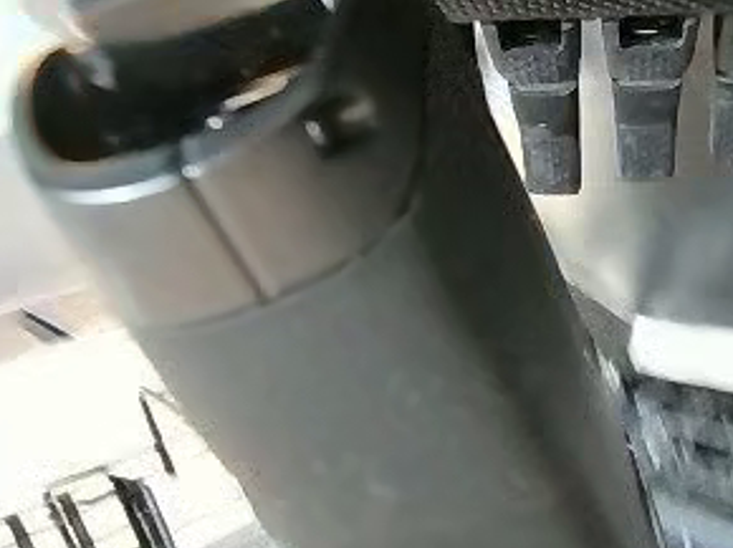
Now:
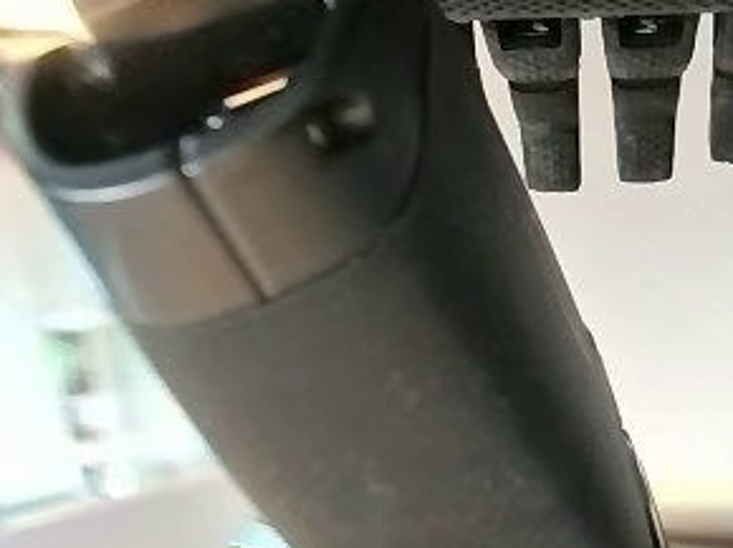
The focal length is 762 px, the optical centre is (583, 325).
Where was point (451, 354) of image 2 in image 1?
on the gripper
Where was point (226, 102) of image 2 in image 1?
on the gripper
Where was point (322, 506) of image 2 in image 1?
on the gripper
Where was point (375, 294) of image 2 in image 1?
on the gripper
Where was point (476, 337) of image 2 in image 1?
on the gripper
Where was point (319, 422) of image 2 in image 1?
on the gripper
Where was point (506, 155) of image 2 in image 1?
on the gripper
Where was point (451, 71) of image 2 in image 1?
on the gripper
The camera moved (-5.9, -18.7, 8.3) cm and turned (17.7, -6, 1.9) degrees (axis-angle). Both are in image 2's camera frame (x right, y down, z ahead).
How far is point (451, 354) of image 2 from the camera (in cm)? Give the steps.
In image 1: it moves with the camera, so can't triangulate
Estimated depth ≈ 6.4 cm
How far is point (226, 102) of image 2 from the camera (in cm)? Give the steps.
In image 1: it moves with the camera, so can't triangulate
Estimated depth ≈ 5.3 cm
